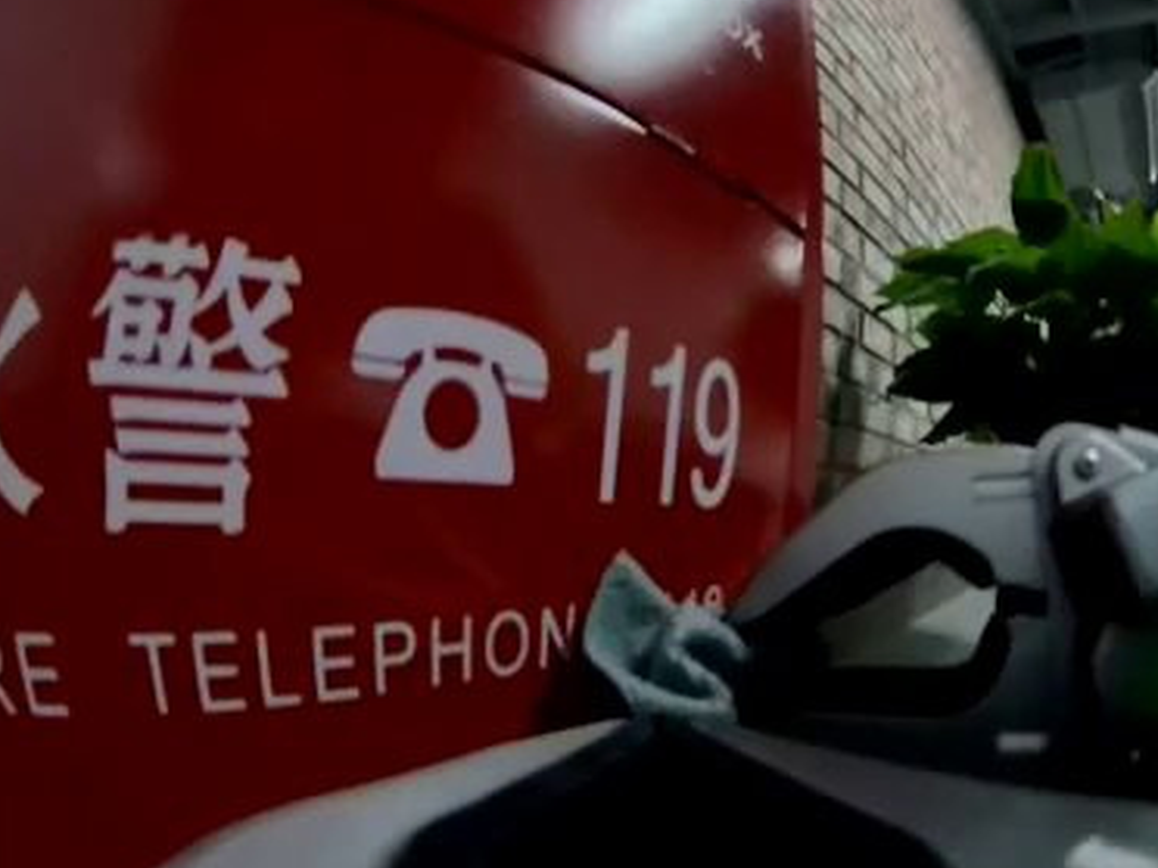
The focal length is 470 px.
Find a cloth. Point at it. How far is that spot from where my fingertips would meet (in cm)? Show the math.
Where the fingertips would meet: at (660, 708), depth ≈ 11.0 cm
Cloth: at (667, 654), depth ≈ 12.7 cm
Forward = object depth - fingertip depth = 12.7 - 11.0 = 1.7 cm
Right of the fingertips ≈ 0.3 cm
Down from the fingertips ≈ -0.8 cm
Distance = sqrt(forward^2 + right^2 + down^2) = sqrt(1.7^2 + 0.3^2 + (-0.8)^2) = 1.9 cm
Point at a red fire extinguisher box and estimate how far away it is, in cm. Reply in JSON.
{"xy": [294, 241], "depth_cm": 7.8}
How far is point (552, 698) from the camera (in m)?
0.130
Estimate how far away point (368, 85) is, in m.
0.080
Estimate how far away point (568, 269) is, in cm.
11.9
